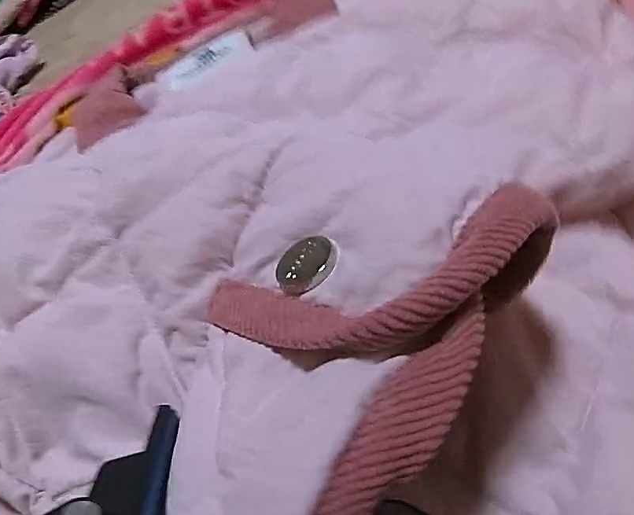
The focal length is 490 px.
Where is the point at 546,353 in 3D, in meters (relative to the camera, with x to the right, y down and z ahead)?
(0.070, 0.027, 0.131)

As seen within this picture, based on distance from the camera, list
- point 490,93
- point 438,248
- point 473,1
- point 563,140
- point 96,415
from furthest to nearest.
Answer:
point 473,1 → point 490,93 → point 563,140 → point 96,415 → point 438,248

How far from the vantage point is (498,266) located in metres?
0.090

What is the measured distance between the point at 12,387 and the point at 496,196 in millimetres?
159

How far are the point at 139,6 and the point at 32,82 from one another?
0.264 metres

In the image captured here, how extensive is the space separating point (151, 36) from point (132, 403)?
50.0 cm

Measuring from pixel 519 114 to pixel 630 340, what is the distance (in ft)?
0.293

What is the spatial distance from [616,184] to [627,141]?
0.017 metres

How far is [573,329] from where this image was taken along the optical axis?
133mm

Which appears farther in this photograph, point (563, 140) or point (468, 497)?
point (563, 140)

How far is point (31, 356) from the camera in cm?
13.8

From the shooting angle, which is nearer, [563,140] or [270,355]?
[270,355]

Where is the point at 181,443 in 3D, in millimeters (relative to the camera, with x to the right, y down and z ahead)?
(-27, 38, 91)

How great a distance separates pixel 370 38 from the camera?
23.2 centimetres

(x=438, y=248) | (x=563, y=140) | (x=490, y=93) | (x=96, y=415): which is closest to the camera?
(x=438, y=248)

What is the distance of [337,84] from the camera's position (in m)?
0.217

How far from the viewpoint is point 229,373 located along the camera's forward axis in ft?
0.328

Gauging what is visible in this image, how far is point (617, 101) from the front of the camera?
15.2cm

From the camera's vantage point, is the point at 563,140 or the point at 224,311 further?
the point at 563,140

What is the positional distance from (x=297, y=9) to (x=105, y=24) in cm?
72.1

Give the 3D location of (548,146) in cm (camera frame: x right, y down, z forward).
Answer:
(8.2, -3.9, 15.2)

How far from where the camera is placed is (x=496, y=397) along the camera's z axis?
0.128m

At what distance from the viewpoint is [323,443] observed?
7.7 centimetres
